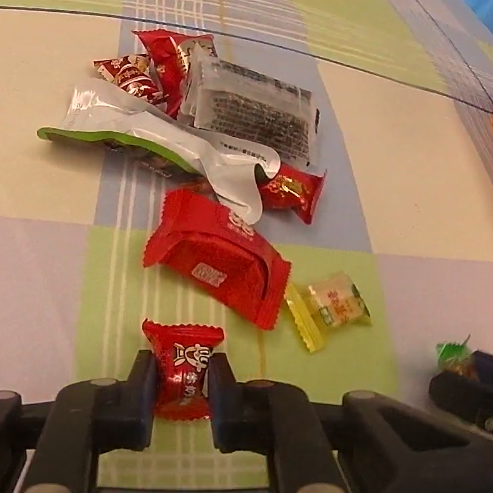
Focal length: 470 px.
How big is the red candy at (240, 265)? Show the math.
Actual size ≈ 6.2 cm
Opposite edges: (160, 223), (284, 289)
Apparent size = √((284 - 160)² + (289 - 223)²) = 140 px
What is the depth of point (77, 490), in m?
0.061
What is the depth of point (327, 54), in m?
0.338
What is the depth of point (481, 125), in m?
0.359
